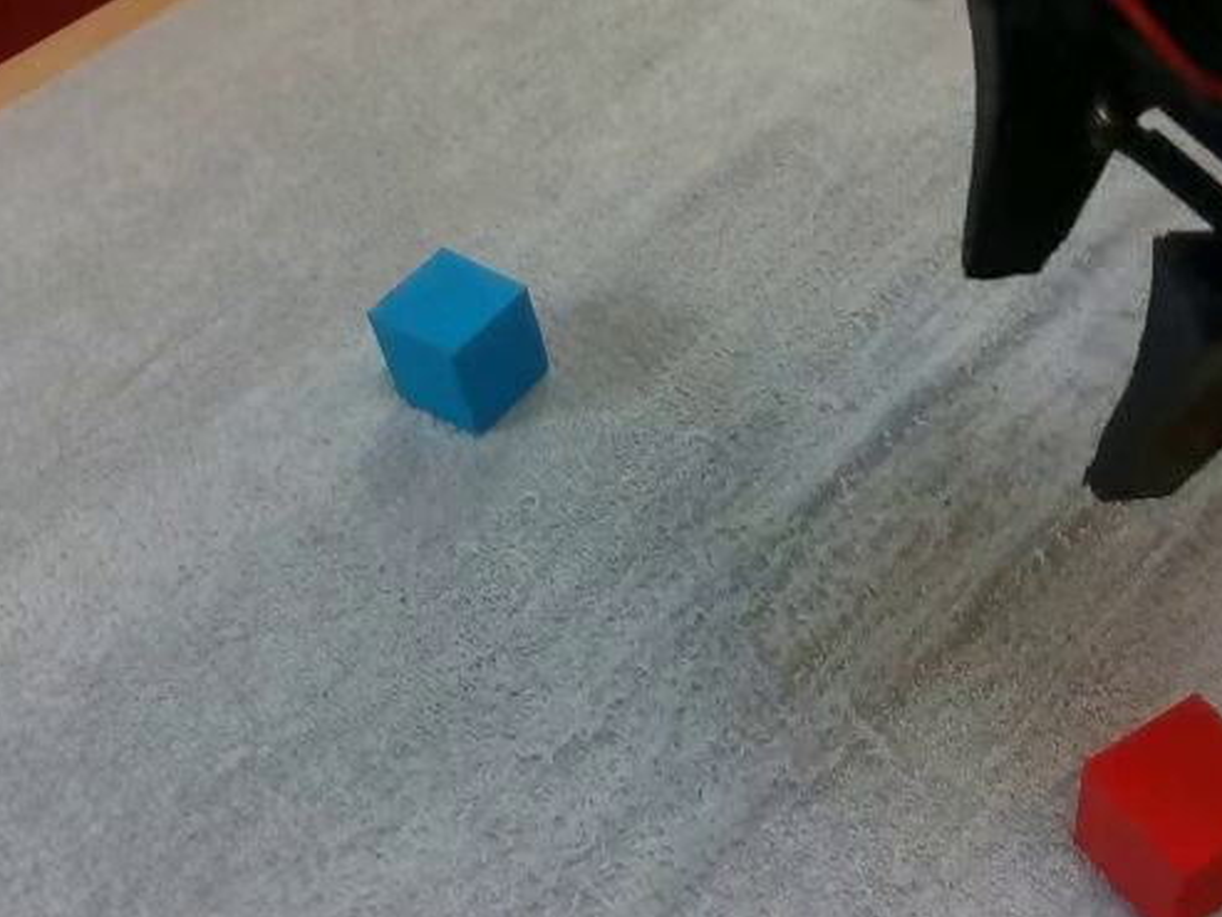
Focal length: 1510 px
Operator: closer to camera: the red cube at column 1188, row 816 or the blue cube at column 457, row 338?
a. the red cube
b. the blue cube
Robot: a. the red cube
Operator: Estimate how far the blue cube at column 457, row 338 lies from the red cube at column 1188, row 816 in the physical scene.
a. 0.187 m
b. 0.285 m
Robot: b. 0.285 m
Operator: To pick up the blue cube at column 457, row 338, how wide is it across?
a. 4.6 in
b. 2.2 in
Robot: b. 2.2 in
